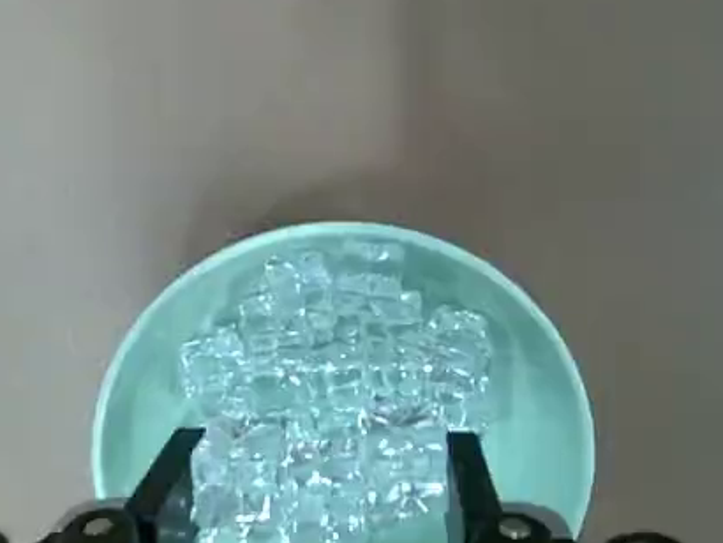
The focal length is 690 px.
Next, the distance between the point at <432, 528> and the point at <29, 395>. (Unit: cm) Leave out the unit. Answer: 14.5
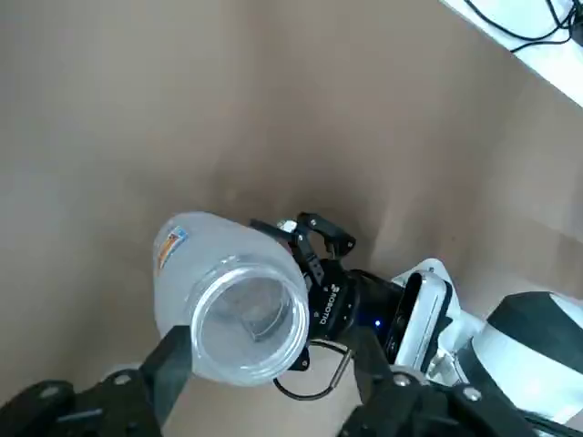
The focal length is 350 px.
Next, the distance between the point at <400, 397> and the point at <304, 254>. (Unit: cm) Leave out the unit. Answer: 23.4
